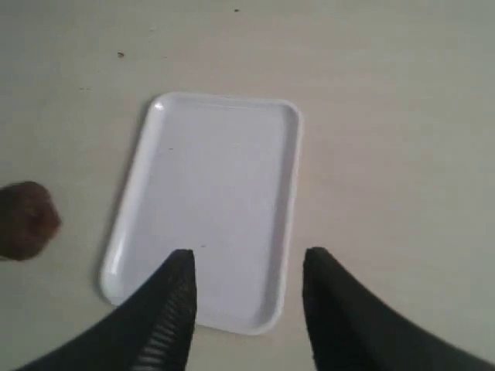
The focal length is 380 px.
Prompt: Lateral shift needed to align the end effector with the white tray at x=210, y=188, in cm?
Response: 3.9 centimeters left

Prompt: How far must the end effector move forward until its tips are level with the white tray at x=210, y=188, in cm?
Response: 30.2 centimeters

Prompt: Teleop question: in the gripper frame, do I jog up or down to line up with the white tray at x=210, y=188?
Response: down

